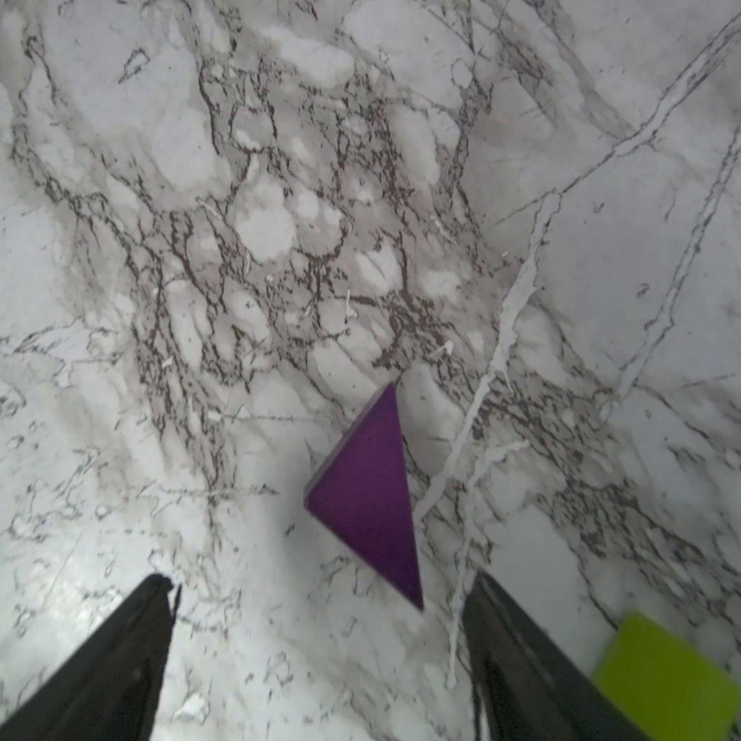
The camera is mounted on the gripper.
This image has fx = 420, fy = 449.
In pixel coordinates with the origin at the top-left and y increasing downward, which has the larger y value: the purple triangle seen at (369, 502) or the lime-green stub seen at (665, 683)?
the lime-green stub

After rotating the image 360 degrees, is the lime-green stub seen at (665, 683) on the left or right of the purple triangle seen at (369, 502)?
right

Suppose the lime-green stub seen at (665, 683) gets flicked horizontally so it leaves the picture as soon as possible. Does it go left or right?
right

